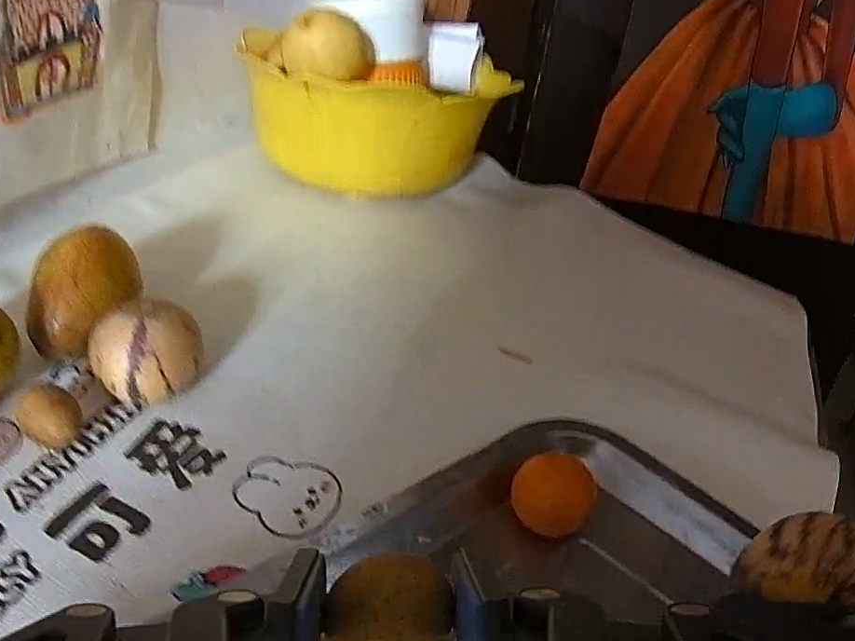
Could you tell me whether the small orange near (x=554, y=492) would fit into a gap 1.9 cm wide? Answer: No.
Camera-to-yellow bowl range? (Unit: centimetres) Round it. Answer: ~44 cm.
